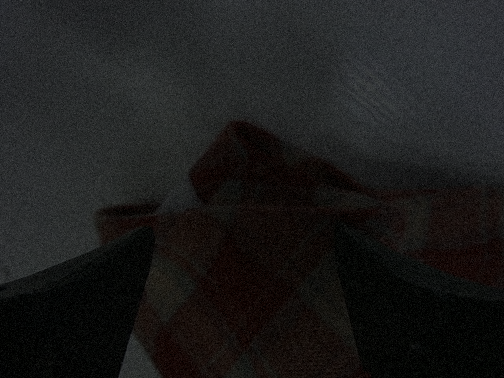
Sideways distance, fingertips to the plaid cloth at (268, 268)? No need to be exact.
Right by 12 millimeters.

